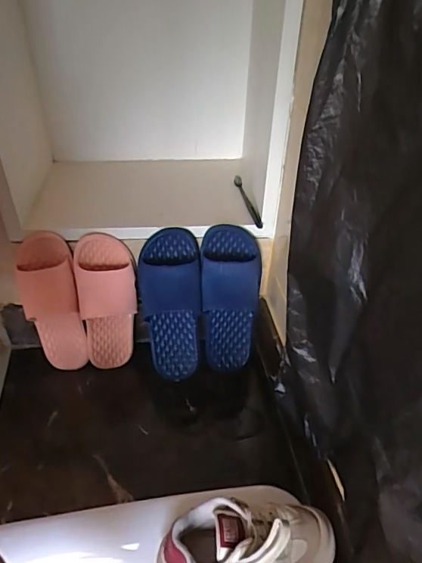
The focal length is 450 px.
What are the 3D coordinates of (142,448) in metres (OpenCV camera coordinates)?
(-0.112, 0.272, 0.726)

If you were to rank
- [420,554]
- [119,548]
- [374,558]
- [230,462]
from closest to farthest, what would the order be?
[420,554] < [374,558] < [119,548] < [230,462]

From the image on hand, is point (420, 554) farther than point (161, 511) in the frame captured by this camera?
No

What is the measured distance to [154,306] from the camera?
756 mm

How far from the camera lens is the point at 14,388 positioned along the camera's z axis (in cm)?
79.4

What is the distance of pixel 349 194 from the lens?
0.38m

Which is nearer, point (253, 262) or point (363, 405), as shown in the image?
point (363, 405)

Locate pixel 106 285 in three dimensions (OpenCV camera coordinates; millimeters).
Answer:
(-176, 7, 749)

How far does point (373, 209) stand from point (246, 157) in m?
0.60

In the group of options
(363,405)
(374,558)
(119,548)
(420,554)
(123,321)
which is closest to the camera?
(420,554)

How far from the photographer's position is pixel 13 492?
0.67m

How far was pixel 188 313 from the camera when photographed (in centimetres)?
80.2

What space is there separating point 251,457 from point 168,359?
0.23 meters

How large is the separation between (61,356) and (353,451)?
0.55m

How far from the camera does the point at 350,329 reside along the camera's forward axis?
41.1 cm

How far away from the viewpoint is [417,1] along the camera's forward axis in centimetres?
27.5

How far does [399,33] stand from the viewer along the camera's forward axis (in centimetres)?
29.5

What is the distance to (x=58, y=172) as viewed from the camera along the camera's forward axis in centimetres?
121.4

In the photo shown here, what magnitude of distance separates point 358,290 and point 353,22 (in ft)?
0.69

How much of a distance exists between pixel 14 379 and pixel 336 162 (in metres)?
0.69

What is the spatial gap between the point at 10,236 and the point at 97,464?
0.40m

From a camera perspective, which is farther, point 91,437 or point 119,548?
point 91,437

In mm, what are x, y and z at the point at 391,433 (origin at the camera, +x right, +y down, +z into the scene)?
(127, 107, 313)
